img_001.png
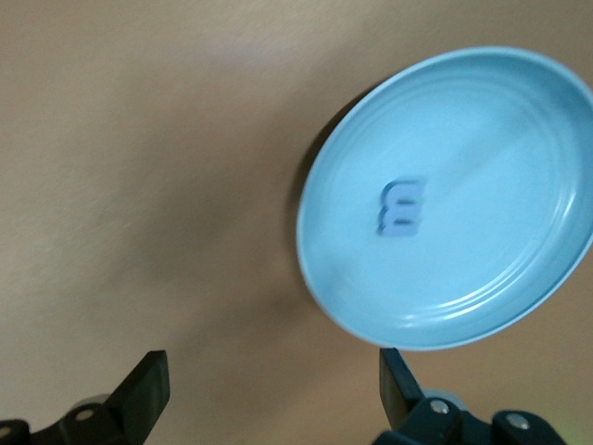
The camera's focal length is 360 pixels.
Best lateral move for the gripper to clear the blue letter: left.
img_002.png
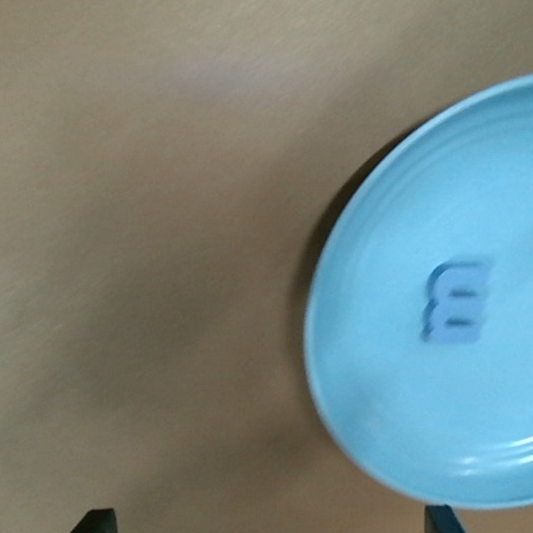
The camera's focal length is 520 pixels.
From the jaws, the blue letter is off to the right as seen in the photo.
